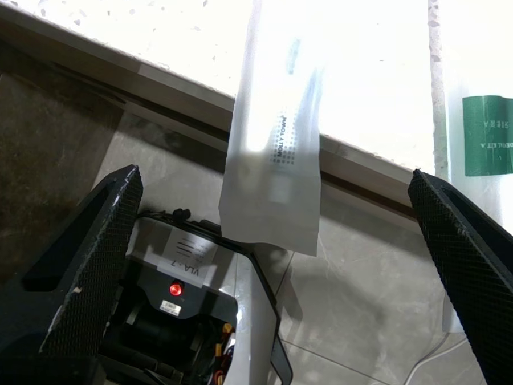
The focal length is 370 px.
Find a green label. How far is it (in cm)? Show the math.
Pixel: (491, 114)
Edge pixels: (492, 96), (495, 174)
Apparent size = sqrt((495 - 492)^2 + (174 - 96)^2) = 78 px
True size: about 2.8 cm
Distance = focal length * true size / apparent size = 370 * 2.8 / 78 = 13.3 cm
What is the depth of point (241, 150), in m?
0.14
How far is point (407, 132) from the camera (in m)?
0.15
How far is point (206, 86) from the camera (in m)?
0.15
